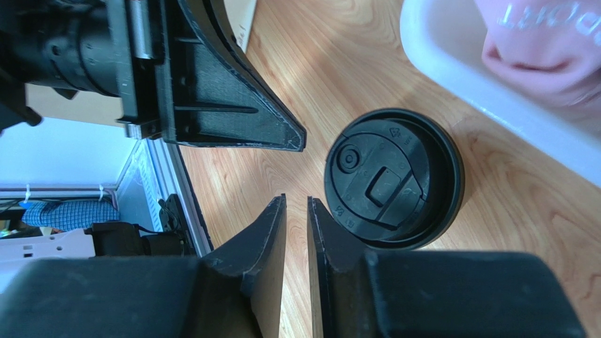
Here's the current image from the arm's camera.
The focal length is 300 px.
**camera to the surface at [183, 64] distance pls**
around 0.179 m

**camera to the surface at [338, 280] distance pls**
around 0.043 m

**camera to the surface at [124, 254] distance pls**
around 0.419 m

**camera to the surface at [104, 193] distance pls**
around 0.753 m

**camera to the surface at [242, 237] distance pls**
around 0.093 m

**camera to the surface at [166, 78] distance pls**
around 0.172 m

